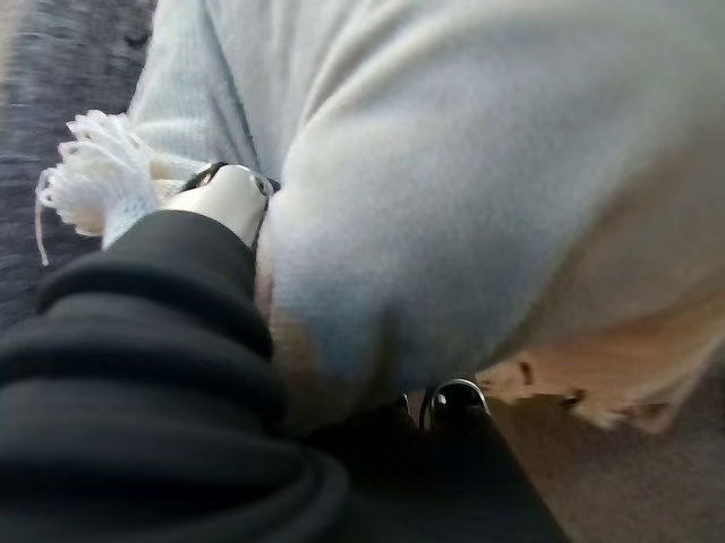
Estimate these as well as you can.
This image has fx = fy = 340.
**Question:** Depth reading at the spot at pixel (376, 264)? Give it in cm.
**Answer:** 6.6

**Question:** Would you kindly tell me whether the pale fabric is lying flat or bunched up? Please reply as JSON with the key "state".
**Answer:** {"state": "bunched up"}

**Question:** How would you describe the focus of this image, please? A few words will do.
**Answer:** Soft and rather blurry

**Question:** Check: the spot at pixel (378, 198) nearer than 3 cm to camera? Return a boolean.
**Answer:** false

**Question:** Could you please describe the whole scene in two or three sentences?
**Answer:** A pale, light-coloured fabric with a white tassel or fringe at one end fills much of the view, bunched and draped in soft folds. Black robot or gripper parts, one with a white tip, reach in from the lower left and bottom, with the white tip against the fabric. A dark textured surface is visible at the upper left, and a peach-coloured, ragged-edged material and a brownish surface show at the lower right.

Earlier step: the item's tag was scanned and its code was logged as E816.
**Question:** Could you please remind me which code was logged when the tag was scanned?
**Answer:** The logged code was E816.

**Question:** What's the depth to the point located at (476, 170)? Give it in cm.
**Answer:** 6.3

**Question:** Where along the depth axis is the spot at pixel (355, 256), counting from the camera? Give it in cm.
**Answer:** 6.7

